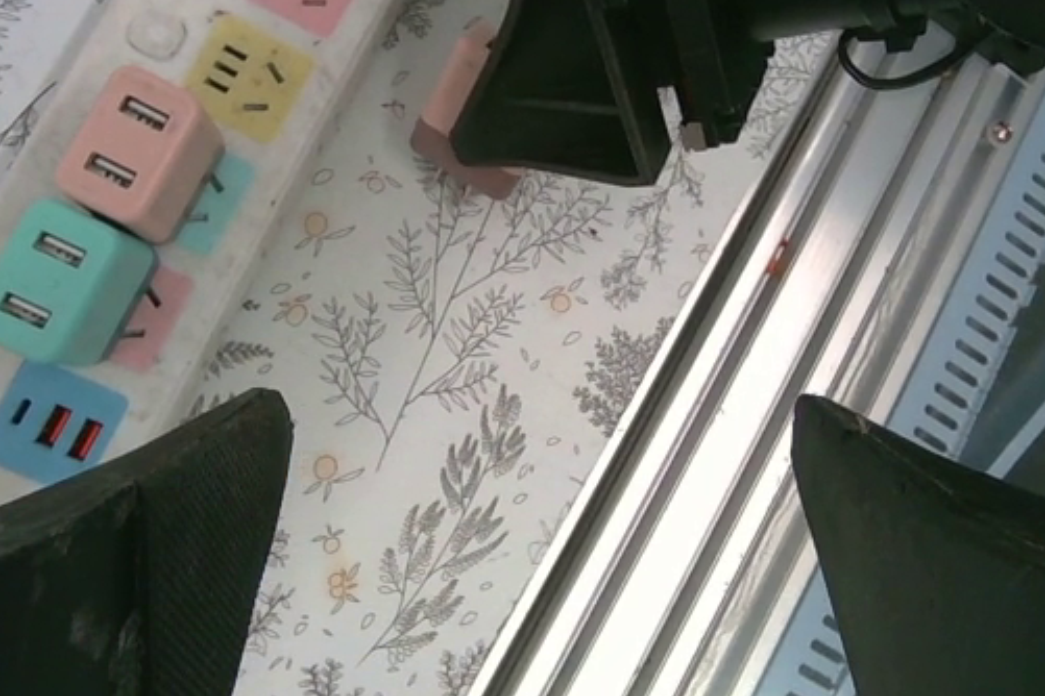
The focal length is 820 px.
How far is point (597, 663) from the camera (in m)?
0.314
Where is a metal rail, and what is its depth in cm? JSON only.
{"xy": [747, 367], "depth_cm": 33.5}
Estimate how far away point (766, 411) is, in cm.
33.6
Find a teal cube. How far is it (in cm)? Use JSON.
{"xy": [59, 280], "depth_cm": 21.2}
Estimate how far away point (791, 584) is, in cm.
33.3
